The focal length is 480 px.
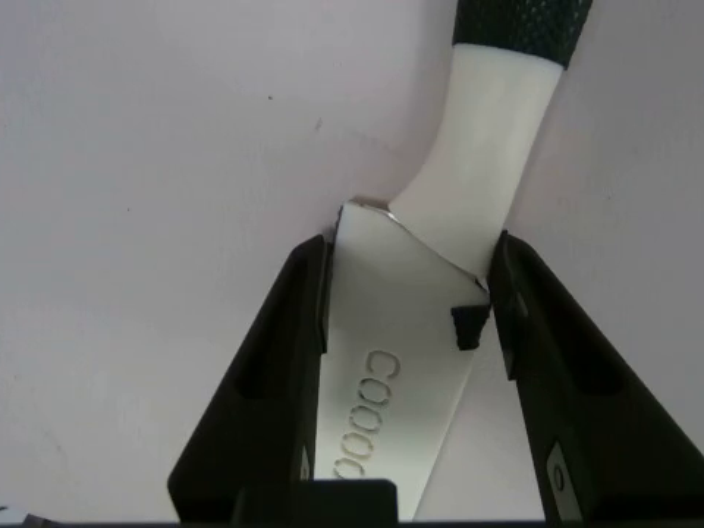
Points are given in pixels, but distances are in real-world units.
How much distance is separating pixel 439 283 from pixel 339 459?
64 mm

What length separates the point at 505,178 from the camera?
10.5cm

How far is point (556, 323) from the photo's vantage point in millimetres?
95

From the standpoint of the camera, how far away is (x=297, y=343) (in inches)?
3.59

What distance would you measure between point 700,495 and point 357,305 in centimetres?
7.9

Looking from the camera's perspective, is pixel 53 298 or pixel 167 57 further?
pixel 53 298

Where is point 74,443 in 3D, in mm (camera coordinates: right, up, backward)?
(-91, -59, -161)

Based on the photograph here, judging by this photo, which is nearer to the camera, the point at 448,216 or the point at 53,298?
the point at 448,216

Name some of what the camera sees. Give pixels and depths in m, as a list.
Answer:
- white blade [402,396]: 0.131 m

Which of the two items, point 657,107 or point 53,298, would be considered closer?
point 657,107

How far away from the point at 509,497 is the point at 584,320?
0.299ft

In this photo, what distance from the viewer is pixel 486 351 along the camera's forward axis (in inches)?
5.00

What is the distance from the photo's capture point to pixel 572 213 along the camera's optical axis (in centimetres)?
11.6

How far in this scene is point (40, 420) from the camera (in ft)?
0.519

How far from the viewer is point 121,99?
0.116 m

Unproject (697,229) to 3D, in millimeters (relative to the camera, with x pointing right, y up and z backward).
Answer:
(87, 9, -115)

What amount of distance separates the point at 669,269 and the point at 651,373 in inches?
1.29

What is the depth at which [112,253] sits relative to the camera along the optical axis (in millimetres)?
132
